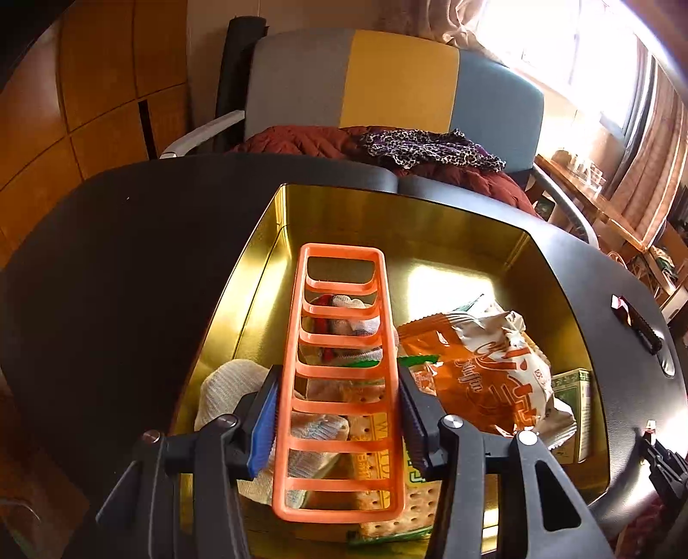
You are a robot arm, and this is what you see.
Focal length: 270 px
does the gold-lined box at (387, 215) sit further than 400 millimetres away from the lens
(Y/N) N
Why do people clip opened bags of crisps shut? It keeps moist air out so the crisps stay crunchy longer.
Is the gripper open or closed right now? It is partly closed, with its fingers around an object.
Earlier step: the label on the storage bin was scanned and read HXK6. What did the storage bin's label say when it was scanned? HXK6
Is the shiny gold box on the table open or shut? Open at the top
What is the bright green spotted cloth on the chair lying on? It's black and pale, not green; it's on a dark red padded cloth
If I'm looking through this camera, how far away is the orange snack bag at (486, 374) in millimetres? A rough figure will do. 114
Is the camera more than 300 millimetres away from the chair at (387, 86)? (Y/N) Y
